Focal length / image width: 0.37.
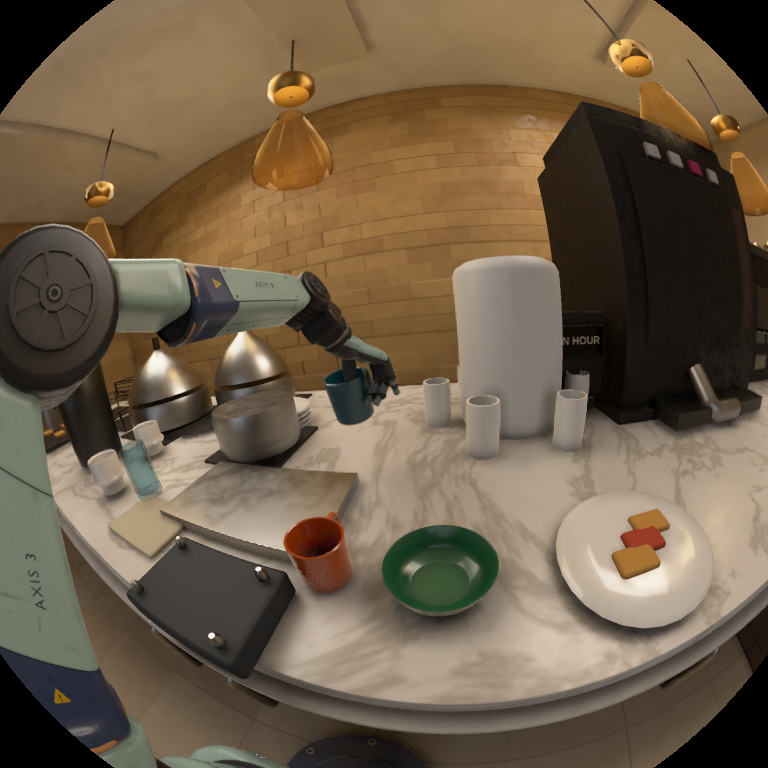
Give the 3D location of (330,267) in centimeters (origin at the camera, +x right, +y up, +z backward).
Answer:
(-39.0, 84.9, -191.8)

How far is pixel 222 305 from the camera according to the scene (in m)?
0.22

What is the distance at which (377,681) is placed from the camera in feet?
0.58

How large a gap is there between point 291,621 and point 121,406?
7.982ft

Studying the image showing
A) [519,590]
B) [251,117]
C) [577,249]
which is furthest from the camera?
[251,117]

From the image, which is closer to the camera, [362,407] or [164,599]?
[164,599]

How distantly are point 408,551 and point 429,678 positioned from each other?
0.608 ft

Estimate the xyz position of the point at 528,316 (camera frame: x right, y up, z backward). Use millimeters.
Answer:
(326, 152, -569)

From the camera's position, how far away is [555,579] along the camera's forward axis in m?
0.26

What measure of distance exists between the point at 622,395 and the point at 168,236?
12.186 feet

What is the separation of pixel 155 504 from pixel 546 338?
39.69 inches

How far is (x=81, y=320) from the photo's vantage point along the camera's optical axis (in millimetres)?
88

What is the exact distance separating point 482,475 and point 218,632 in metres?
0.53

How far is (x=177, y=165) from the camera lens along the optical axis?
65.24 inches

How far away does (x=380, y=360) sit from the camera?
50.7 centimetres

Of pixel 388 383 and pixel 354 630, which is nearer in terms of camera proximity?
pixel 354 630

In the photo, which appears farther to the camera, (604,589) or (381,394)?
(381,394)

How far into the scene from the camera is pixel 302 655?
8.19 inches

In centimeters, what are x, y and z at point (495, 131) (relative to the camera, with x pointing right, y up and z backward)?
(82.2, 186.1, -137.7)

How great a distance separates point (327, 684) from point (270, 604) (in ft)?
0.39

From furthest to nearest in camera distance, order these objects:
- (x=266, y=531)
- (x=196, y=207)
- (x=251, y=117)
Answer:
(x=196, y=207) > (x=251, y=117) > (x=266, y=531)

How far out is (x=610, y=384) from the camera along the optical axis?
2.259ft

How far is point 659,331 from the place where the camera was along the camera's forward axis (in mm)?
529
